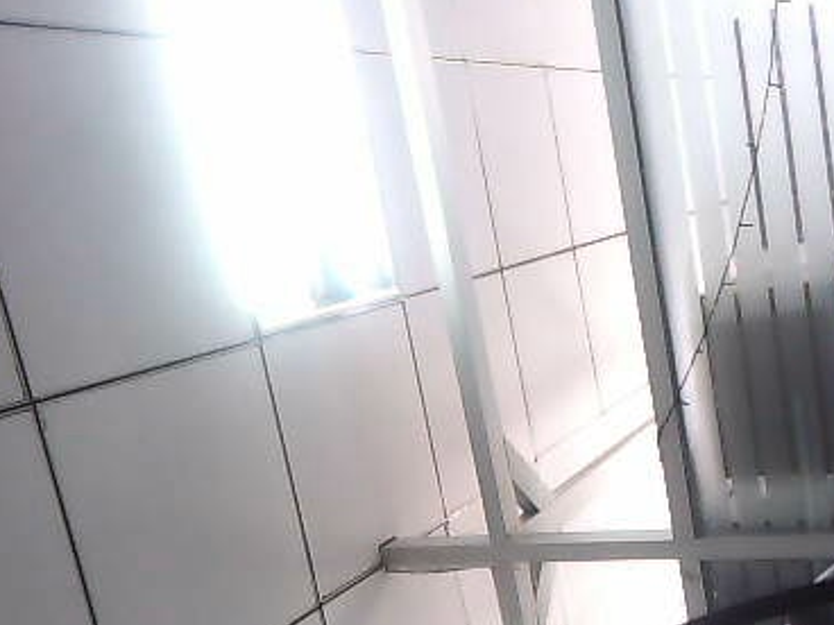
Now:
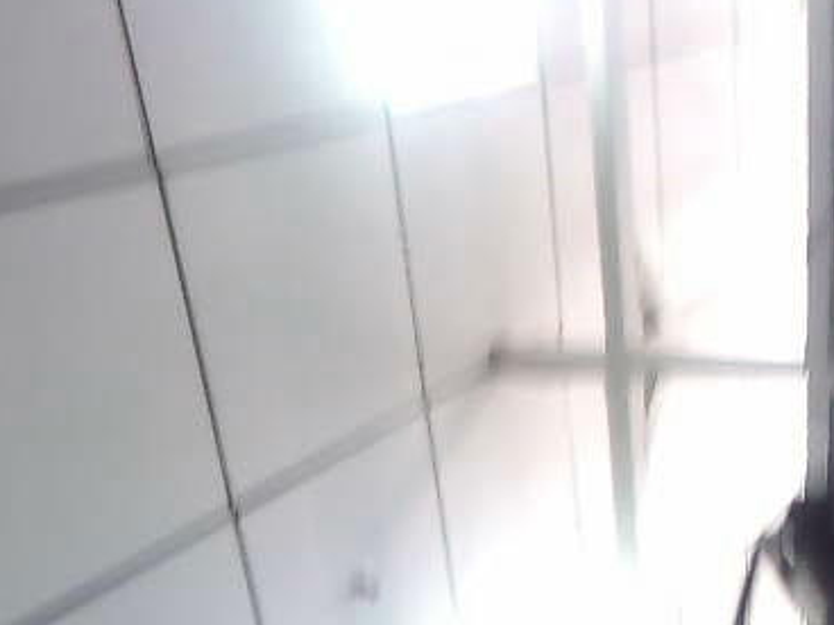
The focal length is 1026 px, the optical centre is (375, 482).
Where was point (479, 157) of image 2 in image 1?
[350, 367]
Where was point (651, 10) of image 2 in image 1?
[497, 229]
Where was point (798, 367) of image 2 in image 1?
[668, 545]
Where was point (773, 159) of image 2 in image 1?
[626, 350]
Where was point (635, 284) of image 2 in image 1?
[509, 476]
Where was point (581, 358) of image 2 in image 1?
[469, 547]
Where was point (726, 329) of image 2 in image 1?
[600, 509]
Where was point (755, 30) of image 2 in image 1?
[593, 240]
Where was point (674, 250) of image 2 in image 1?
[545, 438]
